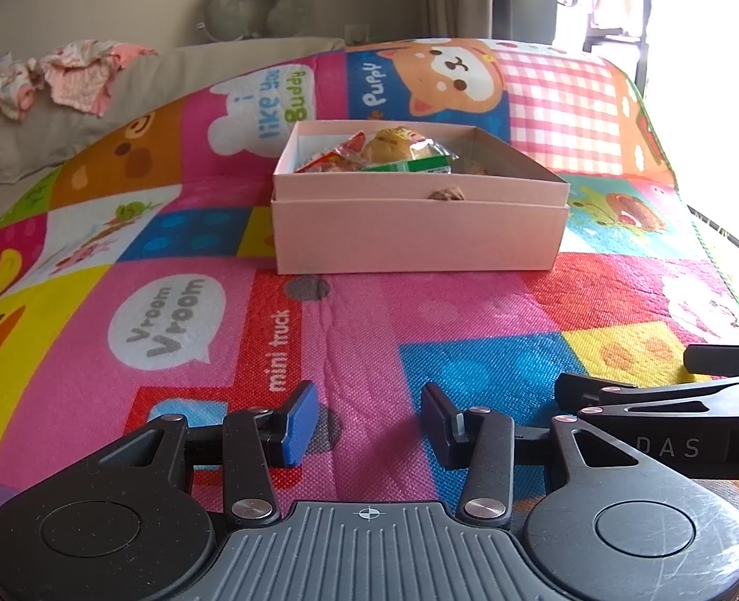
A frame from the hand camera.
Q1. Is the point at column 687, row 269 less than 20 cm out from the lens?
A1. No.

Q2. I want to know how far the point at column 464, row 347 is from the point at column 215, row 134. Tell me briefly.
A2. 37.6 cm or so.

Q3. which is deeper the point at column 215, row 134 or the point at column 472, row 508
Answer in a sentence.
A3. The point at column 215, row 134 is further.

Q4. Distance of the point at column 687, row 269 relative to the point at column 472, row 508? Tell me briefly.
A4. 39.1 cm or so.

